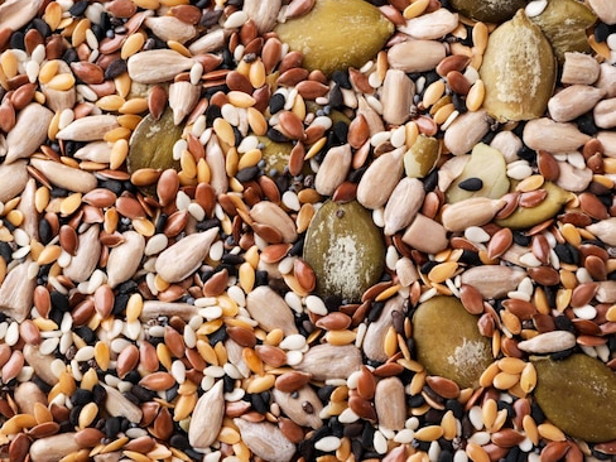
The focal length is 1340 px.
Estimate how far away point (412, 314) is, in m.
0.165
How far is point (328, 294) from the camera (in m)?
0.166
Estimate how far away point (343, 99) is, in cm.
16.8
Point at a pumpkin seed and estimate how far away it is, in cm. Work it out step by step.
Pixel: (337, 33)
Edge pixels: (282, 39), (393, 27)
Apparent size = sqrt((393 - 282)**2 + (39 - 27)**2) = 112 px
Actual size ~ 1.4 cm
Depth = focal length * actual size / apparent size = 1340 * 1.4 / 112 = 16.7 cm
